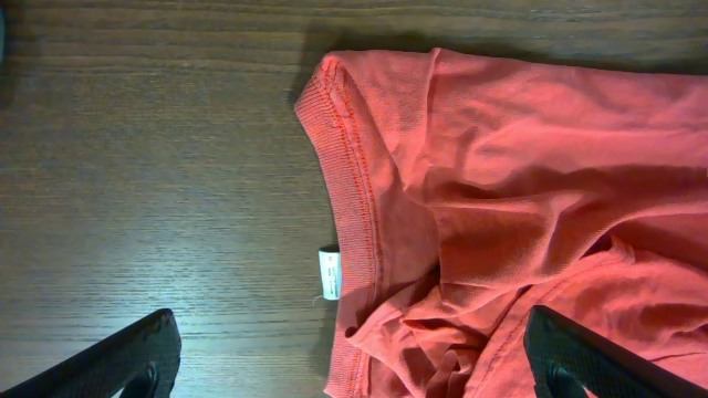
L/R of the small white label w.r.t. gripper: left
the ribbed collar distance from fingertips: 98 millimetres
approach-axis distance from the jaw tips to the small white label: 97 millimetres
